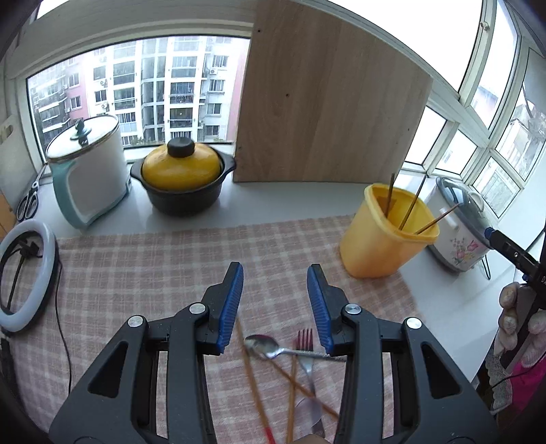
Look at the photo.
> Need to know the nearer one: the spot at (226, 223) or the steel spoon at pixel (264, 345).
The steel spoon at pixel (264, 345) is the nearer one.
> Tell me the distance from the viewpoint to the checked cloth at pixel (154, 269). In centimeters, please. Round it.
Depth: 28 centimeters.
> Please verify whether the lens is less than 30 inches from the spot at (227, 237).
Yes.
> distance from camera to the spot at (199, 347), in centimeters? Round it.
I'd say 6 centimeters.
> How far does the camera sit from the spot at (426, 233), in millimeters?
The spot at (426, 233) sits about 302 millimeters away.
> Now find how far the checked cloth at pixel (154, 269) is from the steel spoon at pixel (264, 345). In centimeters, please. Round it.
20 centimeters or so.
